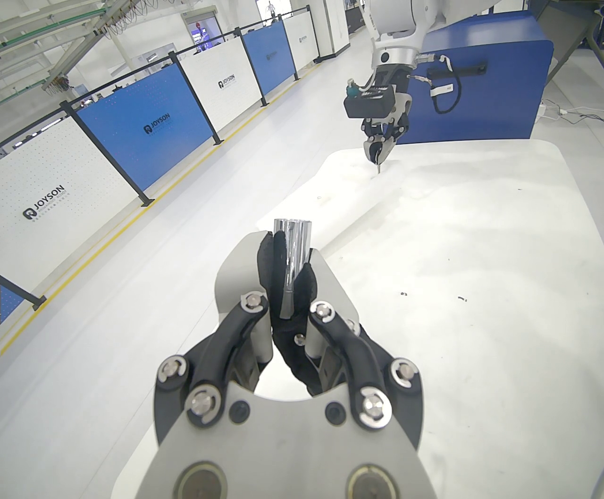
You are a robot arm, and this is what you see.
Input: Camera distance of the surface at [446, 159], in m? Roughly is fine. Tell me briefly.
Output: 0.57m.
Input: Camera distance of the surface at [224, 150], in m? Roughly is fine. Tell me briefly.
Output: 3.12m.
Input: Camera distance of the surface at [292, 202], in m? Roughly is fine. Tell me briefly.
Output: 0.60m.
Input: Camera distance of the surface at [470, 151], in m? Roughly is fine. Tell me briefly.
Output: 0.56m.
